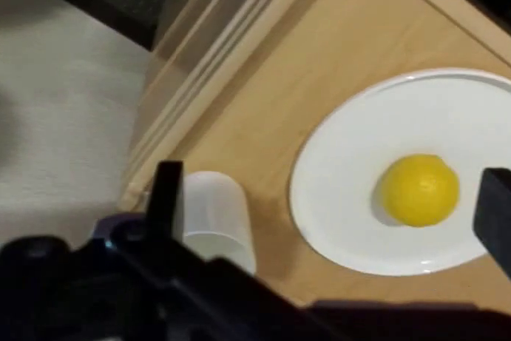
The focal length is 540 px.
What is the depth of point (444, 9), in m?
0.46
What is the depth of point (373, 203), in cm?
57.5
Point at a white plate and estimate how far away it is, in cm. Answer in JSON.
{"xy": [460, 115], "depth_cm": 51.6}
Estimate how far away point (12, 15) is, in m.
0.94
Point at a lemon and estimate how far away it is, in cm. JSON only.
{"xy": [421, 181], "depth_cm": 50.8}
